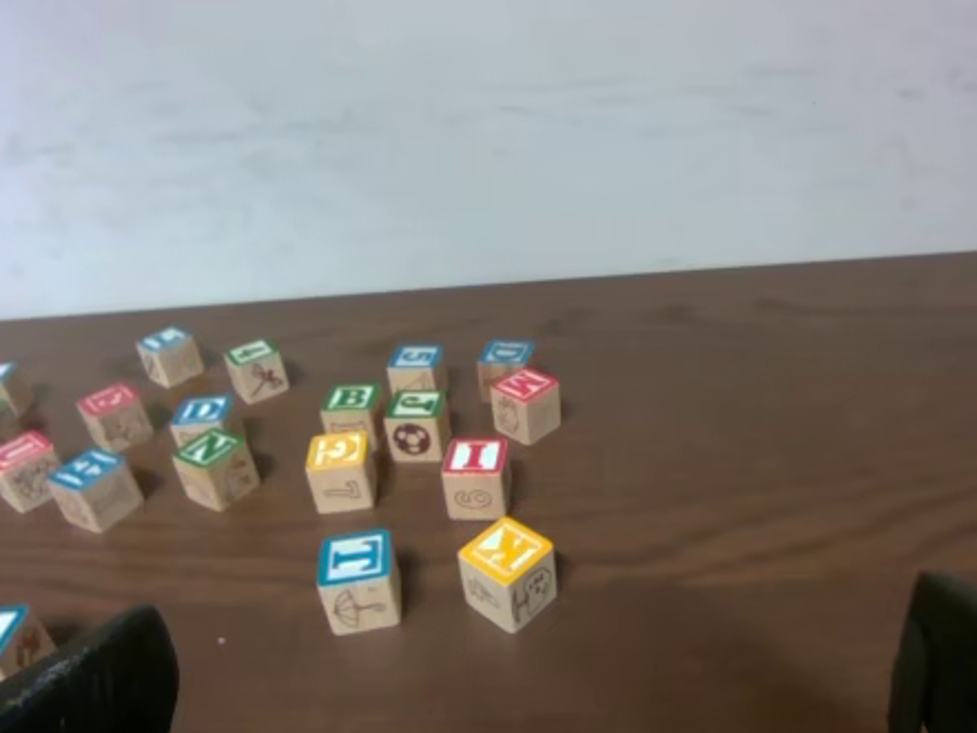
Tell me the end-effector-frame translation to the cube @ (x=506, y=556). 0.7 cm left / 11.7 cm down / 17.6 cm forward
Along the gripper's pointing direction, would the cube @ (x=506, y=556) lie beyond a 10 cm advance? Yes
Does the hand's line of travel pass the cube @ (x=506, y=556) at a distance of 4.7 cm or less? No
